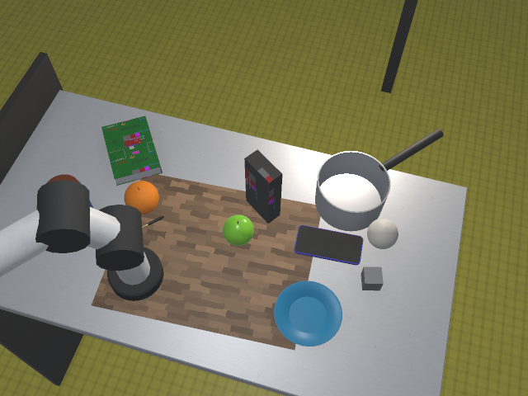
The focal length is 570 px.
> In this picture, how far from the camera is the book located at (131,150) (metres)? Round it. Tell me briefly.
Roughly 1.4 metres.
> In this picture, how far from the camera is the box located at (263,186) (metres)? Round it. Tell me briefly.
Roughly 1.3 metres.
> In this picture, how far from the camera is point (151,185) (metres)? Round it. Tell me briefly.
Roughly 1.4 metres.
> In this picture, how far from the camera is the plate located at (308,313) (metres)? Round it. Tell me briefly.
Roughly 1.3 metres.
> In this picture, how far from the camera is the pot located at (358,186) (metres)? Round it. Tell me briefly.
Roughly 1.4 metres.
> In this picture, how far from the camera is point (35,185) (metres)? Round it. Tell me briefly.
Roughly 1.4 metres.
> Checking: how far is point (444,74) from my camera right now (metres)? Round it. Tell me briefly.
2.9 metres or so.
> From the camera, how far is point (266,281) (metres)? Round it. Tell me briefly.
1.3 metres from the camera.
